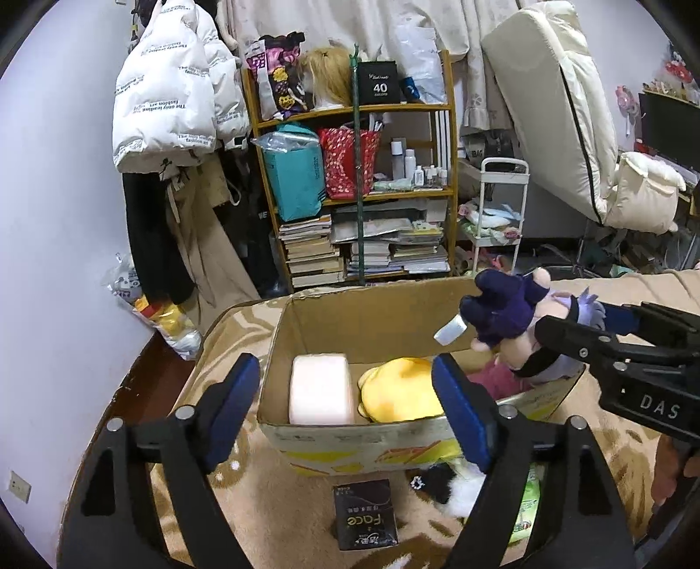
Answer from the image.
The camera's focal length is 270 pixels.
Is distance camera to the yellow plush located at (x=400, y=394) smaller than 13cm? (yes/no)
No.
Is distance camera to the cardboard box located at (x=350, y=433) smaller than 9cm? (yes/no)
No.
Is distance camera to point (x=183, y=384) smaller than 200cm? (yes/no)
Yes.
Is distance camera to the swirl-roll plush located at (x=322, y=390) smaller than 38cm? (yes/no)
Yes.
